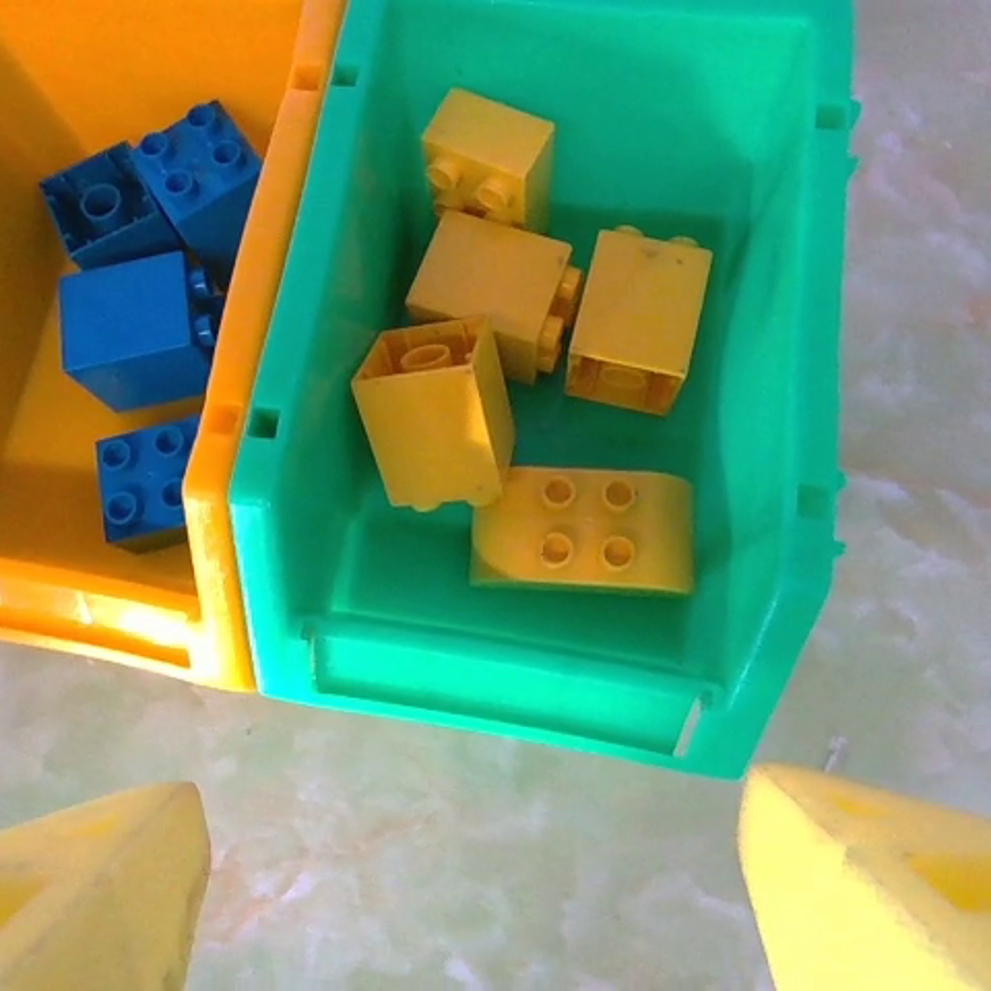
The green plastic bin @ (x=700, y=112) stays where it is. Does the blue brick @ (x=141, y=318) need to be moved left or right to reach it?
right
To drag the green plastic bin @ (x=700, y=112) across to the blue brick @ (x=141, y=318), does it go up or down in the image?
down
